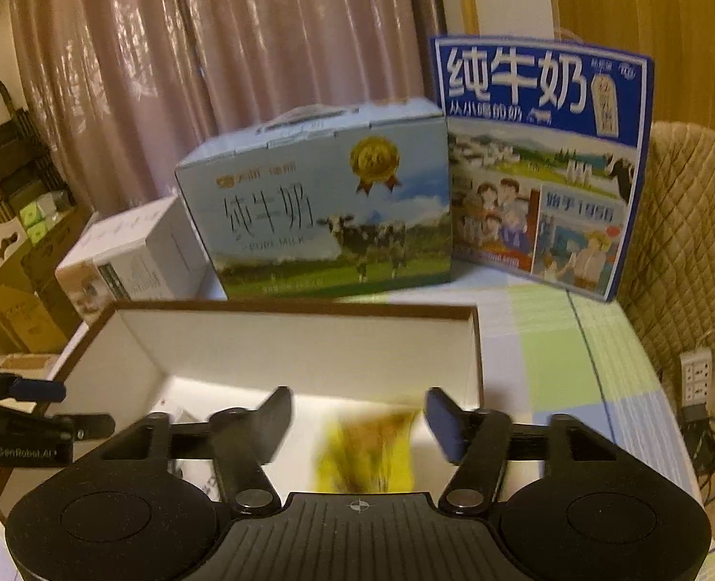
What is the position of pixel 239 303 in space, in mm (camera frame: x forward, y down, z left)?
(271, 10, 93)

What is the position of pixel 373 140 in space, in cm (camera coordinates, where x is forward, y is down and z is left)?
(31.4, -13.9, -1.4)

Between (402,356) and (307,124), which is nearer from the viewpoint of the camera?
(402,356)

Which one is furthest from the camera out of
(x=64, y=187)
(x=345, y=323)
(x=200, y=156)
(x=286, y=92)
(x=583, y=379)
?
(x=64, y=187)

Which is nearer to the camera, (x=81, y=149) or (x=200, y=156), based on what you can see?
(x=200, y=156)

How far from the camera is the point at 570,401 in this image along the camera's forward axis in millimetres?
272

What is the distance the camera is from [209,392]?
13.66 inches

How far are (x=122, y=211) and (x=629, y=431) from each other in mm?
1864

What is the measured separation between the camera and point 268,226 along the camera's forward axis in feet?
1.208

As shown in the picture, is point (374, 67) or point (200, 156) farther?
point (374, 67)

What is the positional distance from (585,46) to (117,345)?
538mm

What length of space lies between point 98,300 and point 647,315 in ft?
2.715

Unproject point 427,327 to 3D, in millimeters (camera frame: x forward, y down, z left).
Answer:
(238, 24, -47)

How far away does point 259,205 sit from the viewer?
1.157 ft

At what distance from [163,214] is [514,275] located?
18.07 inches

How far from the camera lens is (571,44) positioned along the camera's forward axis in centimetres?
22.4

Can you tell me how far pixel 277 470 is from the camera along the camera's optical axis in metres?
0.270

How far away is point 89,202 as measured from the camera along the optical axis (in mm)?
1394

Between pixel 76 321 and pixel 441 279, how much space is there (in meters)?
1.173

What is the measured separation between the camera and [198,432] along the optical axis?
82mm

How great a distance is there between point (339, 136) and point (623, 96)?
0.271m

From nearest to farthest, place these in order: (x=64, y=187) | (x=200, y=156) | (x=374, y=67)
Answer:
(x=200, y=156) → (x=374, y=67) → (x=64, y=187)

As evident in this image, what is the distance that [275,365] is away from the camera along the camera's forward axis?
303 millimetres
